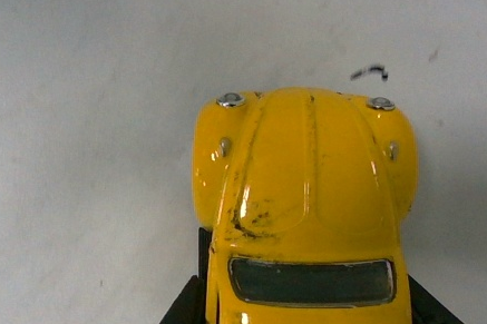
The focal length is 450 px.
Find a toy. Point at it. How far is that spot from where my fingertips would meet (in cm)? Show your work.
Where the fingertips would meet: pixel (274, 287), depth ≈ 10.0 cm
Toy: pixel (307, 284), depth ≈ 7.7 cm
Forward = object depth - fingertip depth = 7.7 - 10.0 = -2.3 cm
Right of the fingertips ≈ 0.4 cm
Down from the fingertips ≈ -0.6 cm
Total distance = √(forward² + right² + down²) = √((-2.3)² + 0.4² + (-0.6)²) = 2.4 cm
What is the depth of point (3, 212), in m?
0.107
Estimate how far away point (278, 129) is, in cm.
8.3
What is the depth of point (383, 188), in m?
0.082
